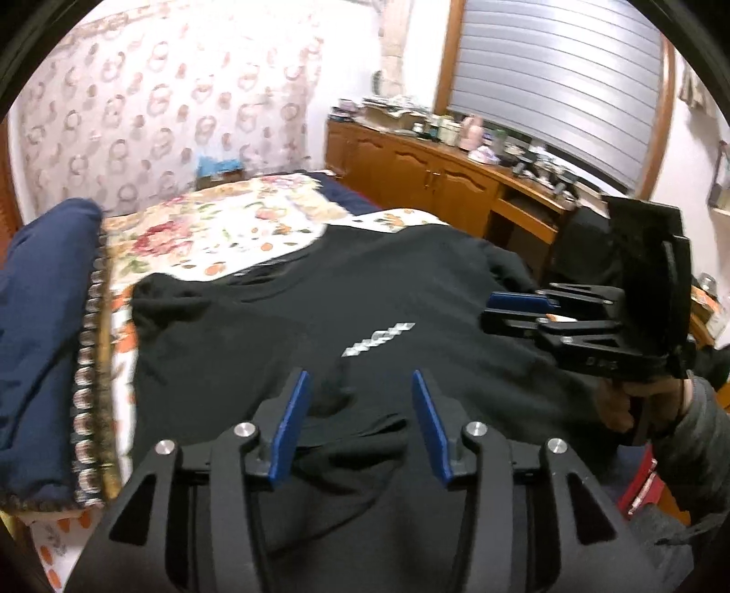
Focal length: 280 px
- nearer to lens (the spot at (254, 134) / the spot at (252, 451)): The spot at (252, 451).
- depth reading for the spot at (313, 429): 180 mm.
- the spot at (324, 271) observed depth: 311 mm.
- the spot at (341, 146) depth: 1920 mm.
- the spot at (334, 255)/the spot at (184, 112) farther from lens: The spot at (184, 112).
- distance between the spot at (341, 146) and the spot at (252, 451): 2240 mm.
- spatial distance the spot at (334, 255) to the spot at (254, 134): 1879 mm.
- measured distance the spot at (313, 429) to the spot at (324, 271): 181 mm.
